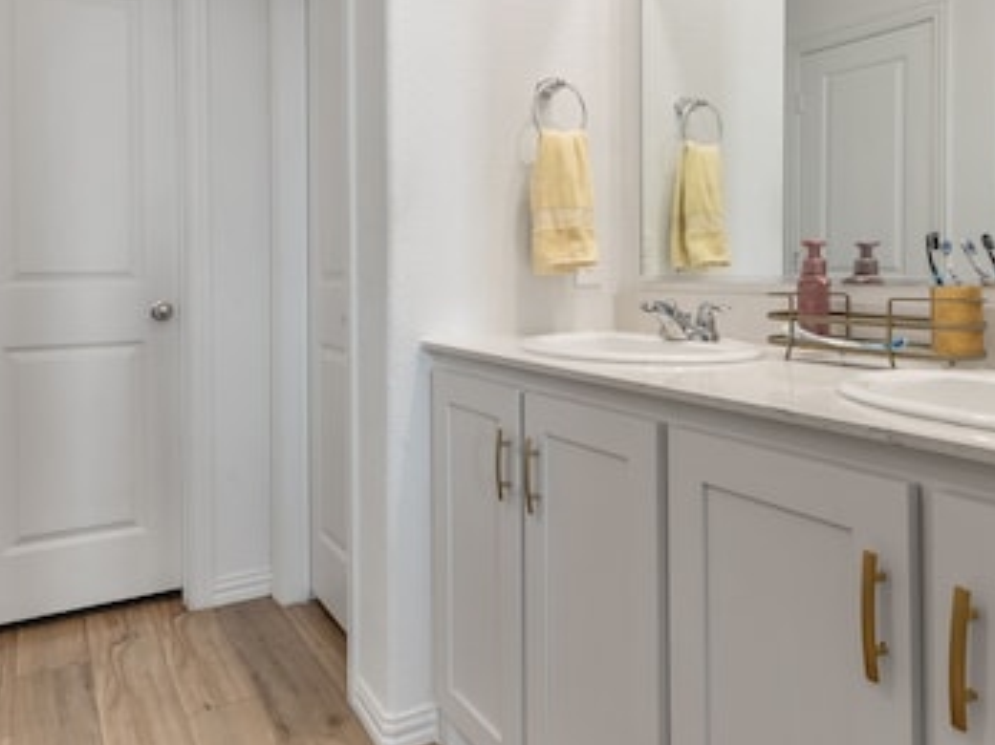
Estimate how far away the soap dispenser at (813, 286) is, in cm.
149.2
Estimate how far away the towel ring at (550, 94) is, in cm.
191.1
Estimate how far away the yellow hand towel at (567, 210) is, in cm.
181.1
